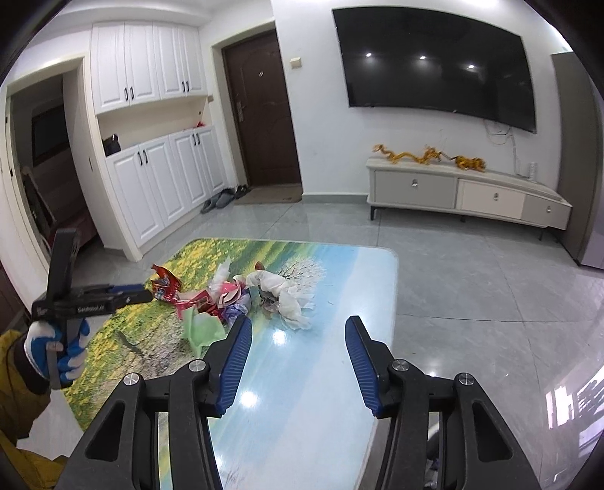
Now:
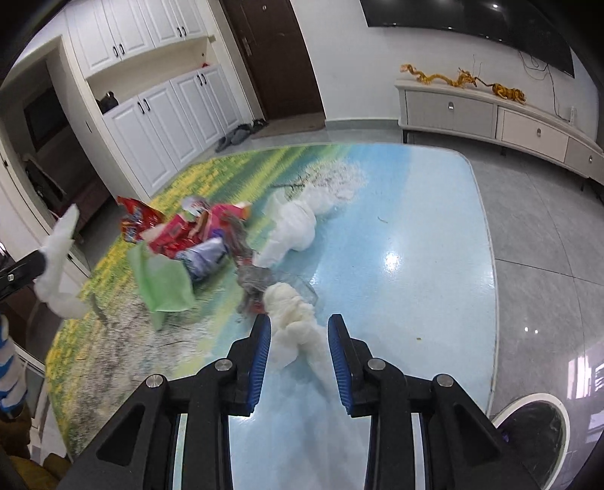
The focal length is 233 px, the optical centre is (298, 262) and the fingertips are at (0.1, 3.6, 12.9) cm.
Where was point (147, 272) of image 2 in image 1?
[193, 323]
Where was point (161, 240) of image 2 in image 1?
[200, 303]
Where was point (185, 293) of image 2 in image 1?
[218, 335]
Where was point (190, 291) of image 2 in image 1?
[222, 334]
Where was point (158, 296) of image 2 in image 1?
[198, 338]
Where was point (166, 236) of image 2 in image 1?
[204, 301]
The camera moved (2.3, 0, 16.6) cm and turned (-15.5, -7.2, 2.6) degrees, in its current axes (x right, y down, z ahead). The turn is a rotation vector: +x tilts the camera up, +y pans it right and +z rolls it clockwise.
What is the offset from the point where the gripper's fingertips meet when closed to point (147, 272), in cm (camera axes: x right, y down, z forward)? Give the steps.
Match in image 1: (193, 323)
Lens distortion: too large to triangulate
Depth by eye ≈ 17.5 cm
Right of the camera ≈ -13.4 cm
Down from the camera ≈ 0.9 cm
Offset = (right, down, depth) − fingertips = (-13.4, 0.9, 17.5) − (0.1, 3.6, 12.9) = (-13.5, -2.7, 4.6) cm
Between the fingers? no
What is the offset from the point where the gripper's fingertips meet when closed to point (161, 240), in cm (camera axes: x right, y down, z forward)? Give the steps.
Match in image 1: (200, 303)
Lens distortion: too large to triangulate
Depth by eye ≈ 25.0 cm
Right of the camera ≈ -16.8 cm
Down from the camera ≈ -2.7 cm
Offset = (right, down, depth) − fingertips = (-16.8, -2.7, 25.0) − (0.1, 3.6, 12.9) = (-16.9, -6.3, 12.1) cm
Between the fingers? no
